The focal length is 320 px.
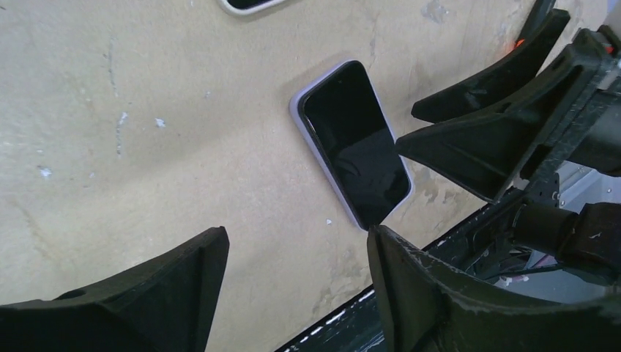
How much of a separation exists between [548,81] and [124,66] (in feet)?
0.80

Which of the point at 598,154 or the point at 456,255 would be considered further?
the point at 456,255

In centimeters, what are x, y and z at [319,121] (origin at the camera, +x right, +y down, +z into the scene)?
(0.3, -4.5, 24.9)

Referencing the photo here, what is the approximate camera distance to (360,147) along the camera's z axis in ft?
0.91

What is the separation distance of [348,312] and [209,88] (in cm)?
25.6

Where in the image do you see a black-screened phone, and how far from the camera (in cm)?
[355, 142], 27.3 cm

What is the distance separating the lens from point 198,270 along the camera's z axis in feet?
0.35

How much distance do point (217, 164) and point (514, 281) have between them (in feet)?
1.58

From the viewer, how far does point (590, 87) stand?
15.6 centimetres

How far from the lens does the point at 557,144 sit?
0.19 m

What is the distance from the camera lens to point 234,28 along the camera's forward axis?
22.0cm

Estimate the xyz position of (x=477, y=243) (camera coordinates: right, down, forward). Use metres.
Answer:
(0.211, 0.083, 0.407)

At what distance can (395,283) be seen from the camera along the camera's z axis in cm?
10.4

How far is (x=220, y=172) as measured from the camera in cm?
23.7

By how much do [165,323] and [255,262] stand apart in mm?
188

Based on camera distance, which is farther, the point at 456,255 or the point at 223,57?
the point at 456,255

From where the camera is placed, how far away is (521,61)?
227 millimetres

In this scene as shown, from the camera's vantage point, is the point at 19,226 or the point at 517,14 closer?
the point at 19,226
